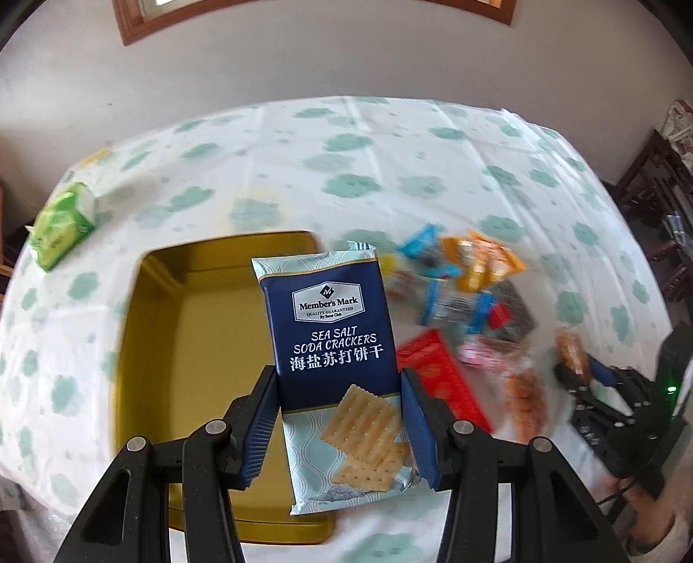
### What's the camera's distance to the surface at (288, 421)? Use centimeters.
10.1 cm from the camera.

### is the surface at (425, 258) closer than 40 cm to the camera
Yes.

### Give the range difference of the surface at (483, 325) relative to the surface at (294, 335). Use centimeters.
Roughly 12.5 cm farther from the camera.

